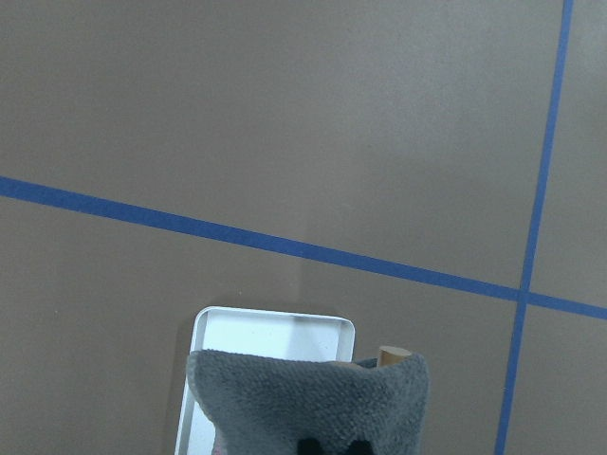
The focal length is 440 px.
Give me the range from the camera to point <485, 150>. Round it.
14 inches
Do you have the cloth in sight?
Yes
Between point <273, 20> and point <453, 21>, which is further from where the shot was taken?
Point <453, 21>
